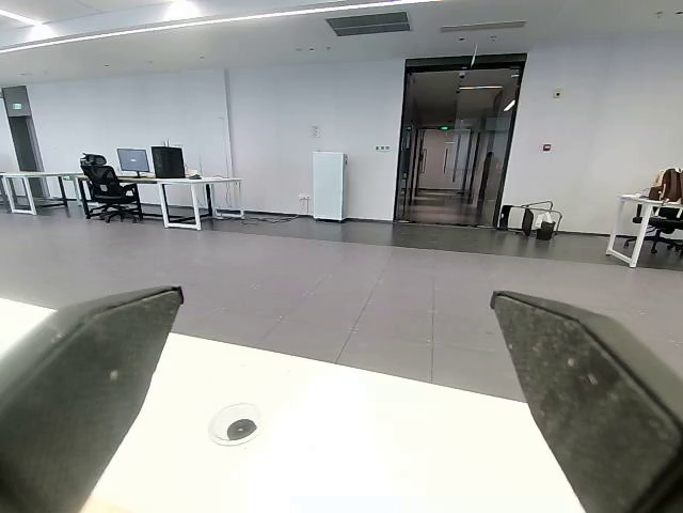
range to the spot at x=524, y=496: 0.27 m
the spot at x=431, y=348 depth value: 1.71 m
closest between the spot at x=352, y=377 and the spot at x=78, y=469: the spot at x=78, y=469
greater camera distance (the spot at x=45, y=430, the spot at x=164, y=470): the spot at x=164, y=470
